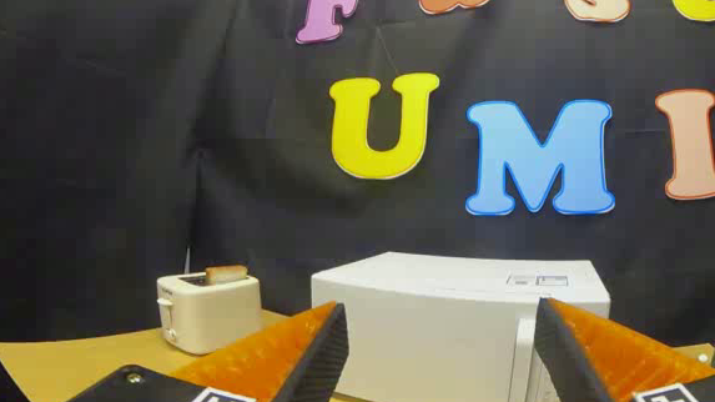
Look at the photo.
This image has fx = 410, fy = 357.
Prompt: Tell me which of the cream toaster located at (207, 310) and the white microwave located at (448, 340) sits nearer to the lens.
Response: That's the white microwave.

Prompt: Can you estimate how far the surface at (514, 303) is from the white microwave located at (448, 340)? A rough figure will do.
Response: The distance is about 0.10 metres.

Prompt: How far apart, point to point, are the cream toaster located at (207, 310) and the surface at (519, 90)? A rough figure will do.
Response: Roughly 0.86 metres.

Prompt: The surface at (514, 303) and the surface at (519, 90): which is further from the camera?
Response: That would be the surface at (519, 90).

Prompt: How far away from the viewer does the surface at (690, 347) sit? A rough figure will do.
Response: The depth is 0.58 metres.

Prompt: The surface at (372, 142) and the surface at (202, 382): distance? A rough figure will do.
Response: ~0.96 metres

